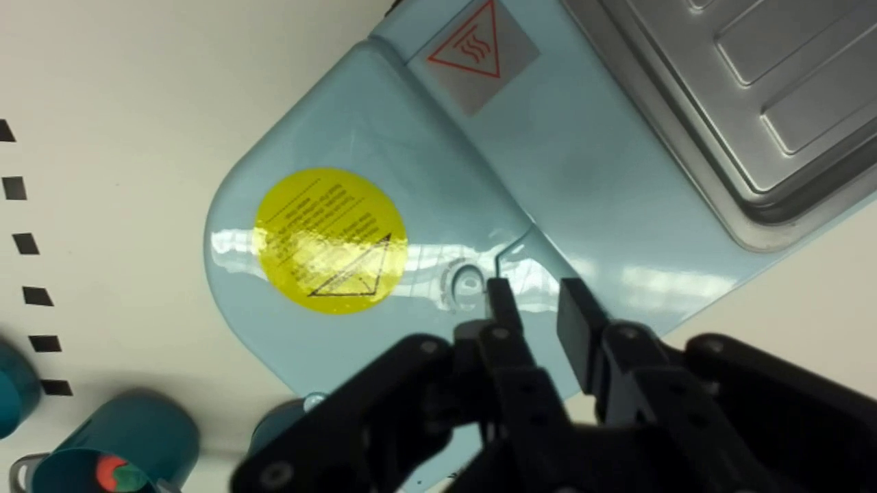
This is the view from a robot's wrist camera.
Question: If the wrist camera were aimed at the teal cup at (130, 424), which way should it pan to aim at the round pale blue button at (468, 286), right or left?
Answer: Right

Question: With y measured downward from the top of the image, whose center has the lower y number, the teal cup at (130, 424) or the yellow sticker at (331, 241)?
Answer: The yellow sticker

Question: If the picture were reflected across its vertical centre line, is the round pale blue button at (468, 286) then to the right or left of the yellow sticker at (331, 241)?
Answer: Left

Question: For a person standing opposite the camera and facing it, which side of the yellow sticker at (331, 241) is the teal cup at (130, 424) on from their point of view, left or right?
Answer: Right

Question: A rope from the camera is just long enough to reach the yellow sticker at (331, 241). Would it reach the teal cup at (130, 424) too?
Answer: No

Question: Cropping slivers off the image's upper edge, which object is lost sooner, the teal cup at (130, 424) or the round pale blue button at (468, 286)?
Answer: The round pale blue button

